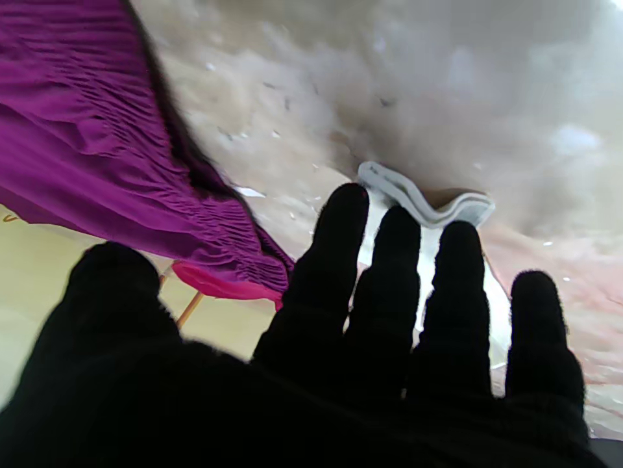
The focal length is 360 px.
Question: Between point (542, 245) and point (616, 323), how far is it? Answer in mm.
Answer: 86 mm

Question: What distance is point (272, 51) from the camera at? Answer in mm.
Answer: 112 mm

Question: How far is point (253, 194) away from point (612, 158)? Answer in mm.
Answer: 159 mm

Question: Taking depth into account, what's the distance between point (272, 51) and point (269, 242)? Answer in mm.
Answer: 147 mm

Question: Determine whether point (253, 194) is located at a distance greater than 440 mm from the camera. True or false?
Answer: false

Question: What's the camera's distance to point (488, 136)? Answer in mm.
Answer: 106 mm

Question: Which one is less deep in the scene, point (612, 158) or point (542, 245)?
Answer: point (612, 158)

